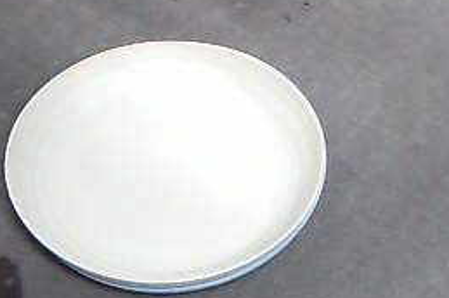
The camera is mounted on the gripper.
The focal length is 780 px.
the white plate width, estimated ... 21.1 cm
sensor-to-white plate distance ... 53.8 cm
